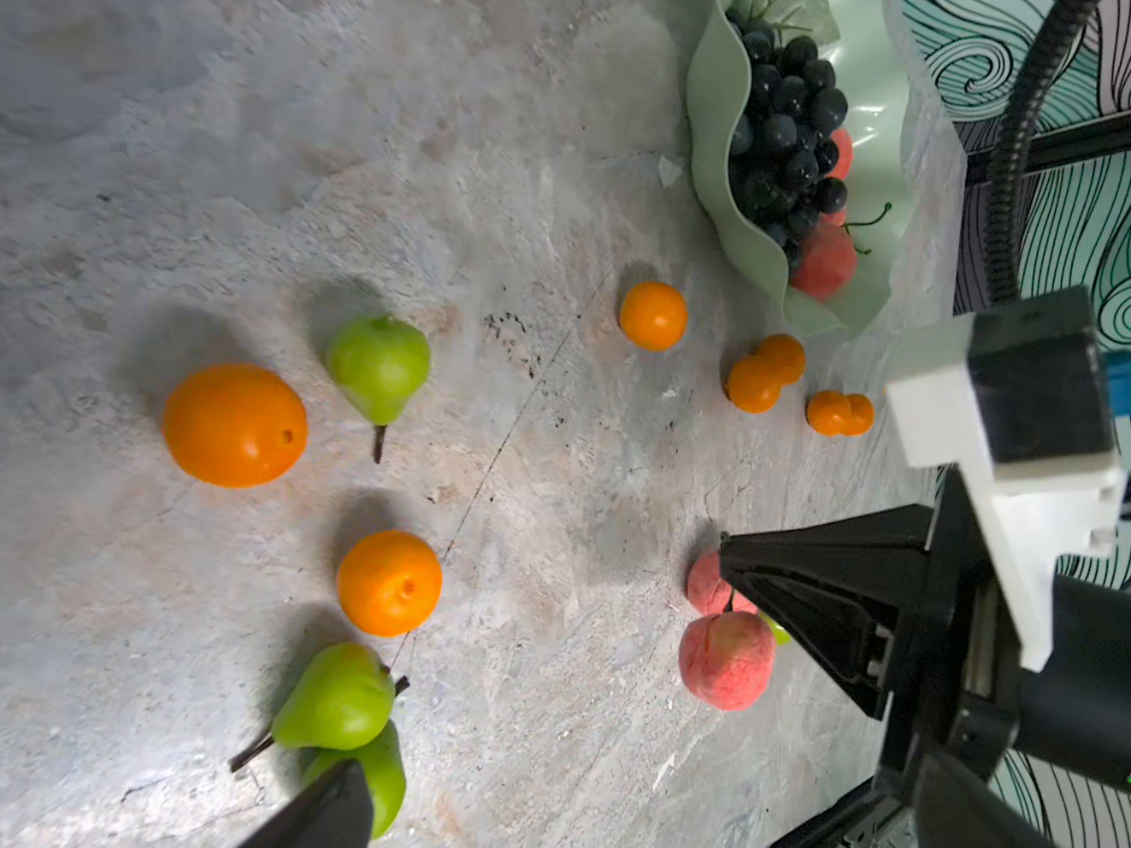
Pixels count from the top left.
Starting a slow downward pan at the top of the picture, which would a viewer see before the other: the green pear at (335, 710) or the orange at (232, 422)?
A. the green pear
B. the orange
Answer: B. the orange
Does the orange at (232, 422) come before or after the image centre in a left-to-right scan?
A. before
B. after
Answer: A. before
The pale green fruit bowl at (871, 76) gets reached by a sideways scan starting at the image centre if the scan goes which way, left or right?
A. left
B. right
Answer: B. right
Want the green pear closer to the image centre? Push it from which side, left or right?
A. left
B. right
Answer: A. left
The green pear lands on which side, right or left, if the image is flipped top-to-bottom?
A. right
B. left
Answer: B. left
